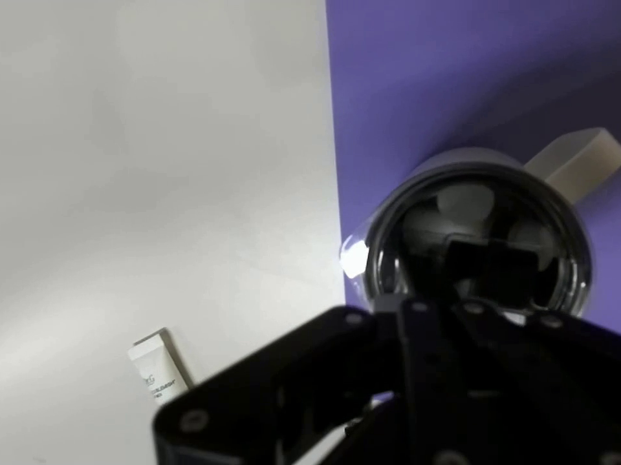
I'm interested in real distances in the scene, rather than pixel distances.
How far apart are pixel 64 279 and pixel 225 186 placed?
158mm

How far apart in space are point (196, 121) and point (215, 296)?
11.9 cm

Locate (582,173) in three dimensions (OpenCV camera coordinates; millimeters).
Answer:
(101, -22, 172)

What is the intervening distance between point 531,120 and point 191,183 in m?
0.210

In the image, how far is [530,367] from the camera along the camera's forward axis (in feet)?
0.305

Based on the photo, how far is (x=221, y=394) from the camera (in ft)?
0.304

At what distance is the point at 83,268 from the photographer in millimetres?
362

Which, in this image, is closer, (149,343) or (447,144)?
(447,144)

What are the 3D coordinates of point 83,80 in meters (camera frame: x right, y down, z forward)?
(-0.150, -0.101, 0.324)

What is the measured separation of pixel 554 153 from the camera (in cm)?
20.4

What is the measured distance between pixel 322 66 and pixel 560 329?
0.207 m

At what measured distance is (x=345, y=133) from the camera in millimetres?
277

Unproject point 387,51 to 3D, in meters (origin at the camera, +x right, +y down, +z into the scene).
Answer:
(0.042, -0.099, 0.259)

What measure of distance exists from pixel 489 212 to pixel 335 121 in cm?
12.7

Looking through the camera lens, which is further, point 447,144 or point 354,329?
point 447,144

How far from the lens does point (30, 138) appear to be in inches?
13.72

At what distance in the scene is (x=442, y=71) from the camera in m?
0.253

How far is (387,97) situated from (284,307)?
14.9 cm

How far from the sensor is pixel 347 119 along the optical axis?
27.5 cm

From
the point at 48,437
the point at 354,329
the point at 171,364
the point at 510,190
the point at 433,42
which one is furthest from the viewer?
the point at 48,437

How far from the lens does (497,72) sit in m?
0.245

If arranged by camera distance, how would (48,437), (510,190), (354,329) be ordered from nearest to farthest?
(354,329) → (510,190) → (48,437)

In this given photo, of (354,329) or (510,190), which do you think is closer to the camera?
(354,329)
